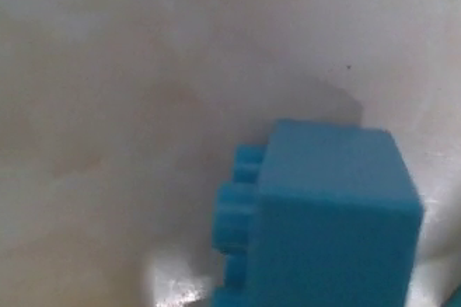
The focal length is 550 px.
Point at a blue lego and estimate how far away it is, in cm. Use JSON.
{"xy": [318, 213], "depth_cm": 6.6}
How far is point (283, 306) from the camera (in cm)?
7.0
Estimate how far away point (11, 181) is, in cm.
8.8
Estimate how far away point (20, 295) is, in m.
0.09
